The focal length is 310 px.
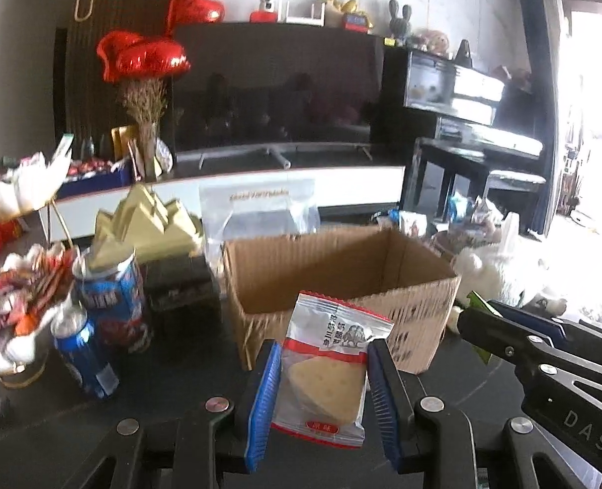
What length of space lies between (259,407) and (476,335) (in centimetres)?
11.1

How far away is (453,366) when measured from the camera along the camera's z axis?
1.191ft

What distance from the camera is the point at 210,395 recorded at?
325 mm

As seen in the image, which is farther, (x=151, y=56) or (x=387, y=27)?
(x=387, y=27)

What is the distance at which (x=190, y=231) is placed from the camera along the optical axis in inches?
18.52

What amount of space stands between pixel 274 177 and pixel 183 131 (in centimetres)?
57.0

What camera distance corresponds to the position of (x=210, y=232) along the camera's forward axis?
0.505m

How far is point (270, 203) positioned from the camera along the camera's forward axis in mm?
518

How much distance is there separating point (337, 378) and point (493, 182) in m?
1.867

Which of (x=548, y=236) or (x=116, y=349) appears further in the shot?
(x=548, y=236)

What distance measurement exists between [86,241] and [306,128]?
131.0cm

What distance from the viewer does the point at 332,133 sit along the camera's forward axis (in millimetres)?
1688

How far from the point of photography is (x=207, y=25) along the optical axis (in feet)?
3.926

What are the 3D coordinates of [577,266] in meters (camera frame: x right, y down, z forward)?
(1.947, 0.102, 1.495)

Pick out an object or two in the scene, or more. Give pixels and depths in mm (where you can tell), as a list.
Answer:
- open cardboard box (341, 270): 415 mm
- box stand blue cans (102, 309): 321 mm
- yellow folded-paper ornament (148, 226): 439 mm
- clear bag (260, 215)

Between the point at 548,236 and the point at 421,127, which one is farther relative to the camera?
the point at 548,236

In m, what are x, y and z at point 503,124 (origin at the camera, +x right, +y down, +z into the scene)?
(1.508, -0.955, 1.827)

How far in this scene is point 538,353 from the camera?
0.301ft
